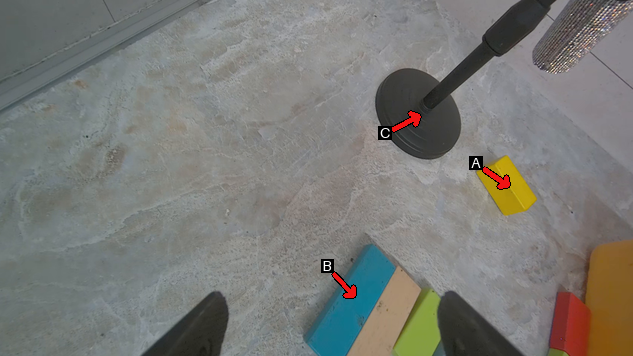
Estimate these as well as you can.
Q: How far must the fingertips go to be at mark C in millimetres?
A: Mark C is 230 mm away.
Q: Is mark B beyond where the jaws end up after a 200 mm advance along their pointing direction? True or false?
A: false
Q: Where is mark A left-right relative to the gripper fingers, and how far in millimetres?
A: Best guess: 192 mm to the right.
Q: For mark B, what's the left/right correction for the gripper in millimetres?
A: 15 mm to the right or so.
